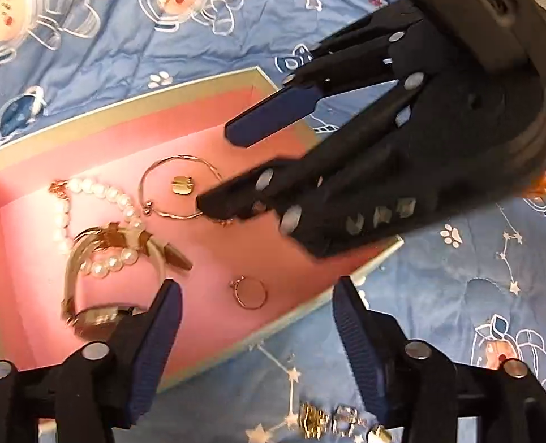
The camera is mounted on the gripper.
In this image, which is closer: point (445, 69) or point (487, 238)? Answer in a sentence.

Between point (445, 69) and point (487, 238), the one closer to the camera is point (445, 69).

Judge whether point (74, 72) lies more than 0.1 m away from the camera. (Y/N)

Y

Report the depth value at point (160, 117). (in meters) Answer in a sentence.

Seen from the camera, point (160, 117) lies at a depth of 0.208 m.

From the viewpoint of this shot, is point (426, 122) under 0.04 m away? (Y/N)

N

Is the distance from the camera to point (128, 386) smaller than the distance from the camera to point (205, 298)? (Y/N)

Y

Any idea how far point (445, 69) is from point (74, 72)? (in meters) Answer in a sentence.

In the real scene, point (445, 69) and point (74, 72) are separated by 0.256 m, point to point.

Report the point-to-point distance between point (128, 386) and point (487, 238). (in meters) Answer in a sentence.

The segment joining point (128, 386) and point (487, 238) has a length of 0.289 m.

